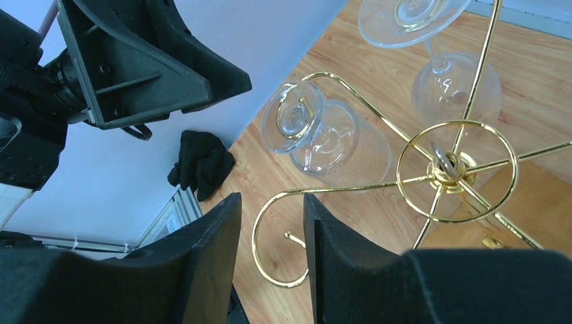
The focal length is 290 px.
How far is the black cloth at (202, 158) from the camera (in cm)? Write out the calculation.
Actual size: about 16.6 cm
Edges: (184, 189), (215, 136)
Size in the image = sqrt((215 - 184)^2 + (189 - 136)^2) = 61 px
Distance from the camera = focal length * actual size / size in the image = 290 * 16.6 / 61 = 78.9 cm
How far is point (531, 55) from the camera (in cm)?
42.8
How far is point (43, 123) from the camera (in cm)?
26.4
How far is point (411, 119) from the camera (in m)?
0.51
